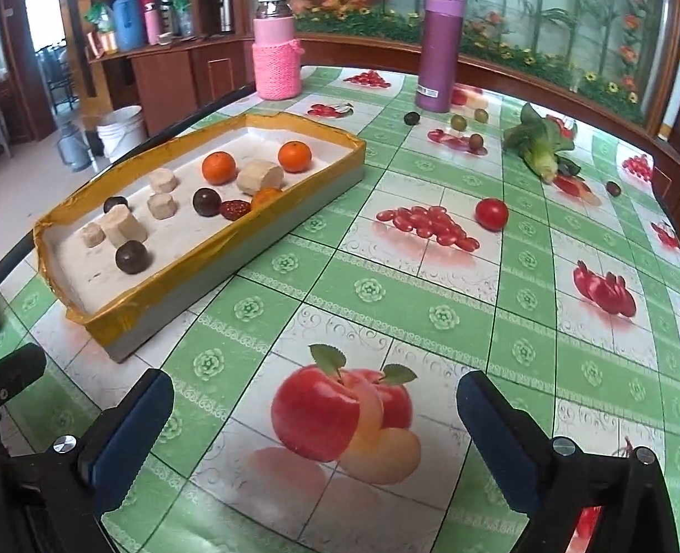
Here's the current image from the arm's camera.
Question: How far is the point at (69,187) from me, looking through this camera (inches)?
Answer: about 65.3 in

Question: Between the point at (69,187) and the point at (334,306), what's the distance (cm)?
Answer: about 233.6 cm

